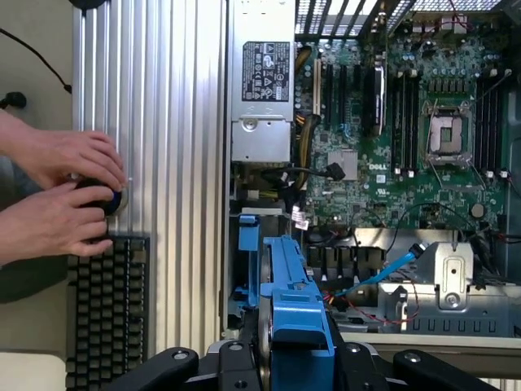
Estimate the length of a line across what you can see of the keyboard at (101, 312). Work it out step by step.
True size ≈ 10.8 cm
Edges: (75, 312), (145, 314)
Size in pixels = √((145 − 75)² + (314 − 312)²) = 70 px
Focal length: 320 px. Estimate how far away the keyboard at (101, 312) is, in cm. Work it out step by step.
Distance = focal length × true size ÷ size in pixels = 320 × 10.8 ÷ 70 = 49.4 cm
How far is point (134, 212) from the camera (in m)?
0.524
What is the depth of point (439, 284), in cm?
40.8
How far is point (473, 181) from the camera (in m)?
0.482
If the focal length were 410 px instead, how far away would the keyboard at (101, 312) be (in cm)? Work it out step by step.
Distance = focal length × true size ÷ size in pixels = 410 × 10.8 ÷ 70 = 63.3 cm
